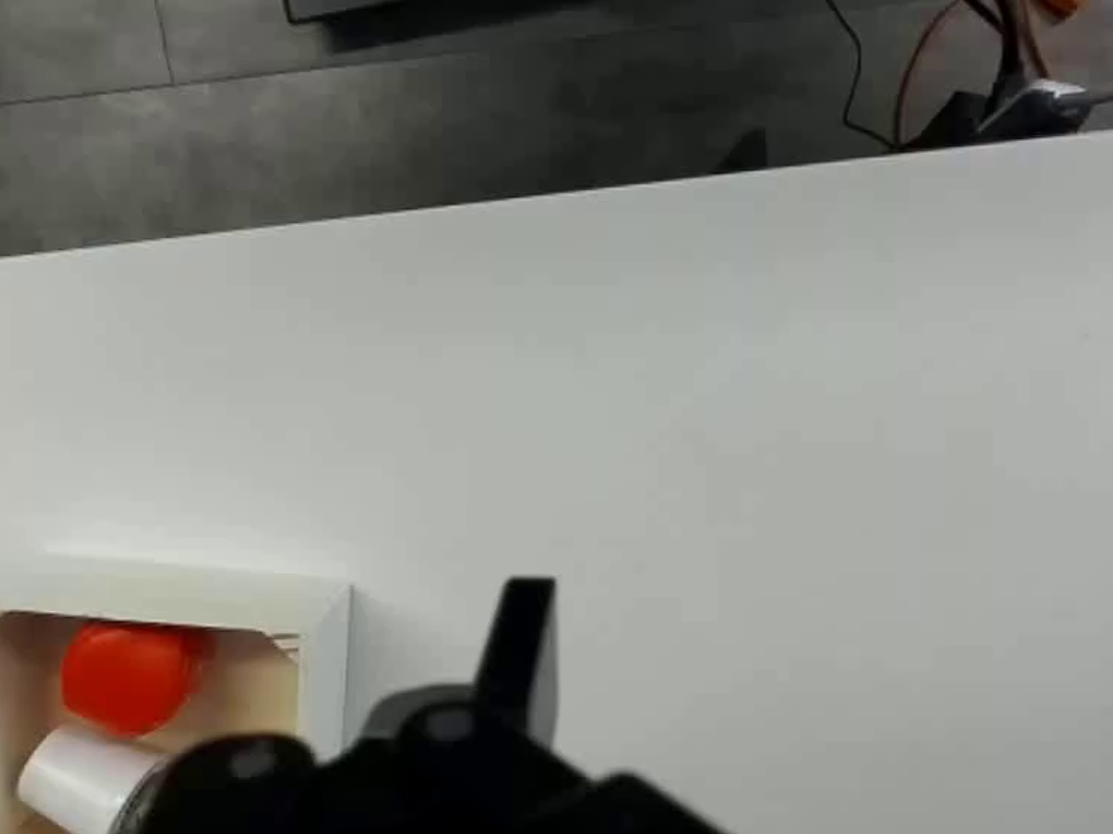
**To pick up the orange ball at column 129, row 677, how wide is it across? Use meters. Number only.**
0.051

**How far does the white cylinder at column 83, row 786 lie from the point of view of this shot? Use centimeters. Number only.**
44.3

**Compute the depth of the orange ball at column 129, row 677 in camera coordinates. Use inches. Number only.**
16.9

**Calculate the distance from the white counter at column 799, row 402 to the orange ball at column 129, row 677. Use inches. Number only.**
11.4

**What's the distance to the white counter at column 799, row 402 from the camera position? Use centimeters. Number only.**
46.1

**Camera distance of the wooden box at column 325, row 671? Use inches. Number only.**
17.2

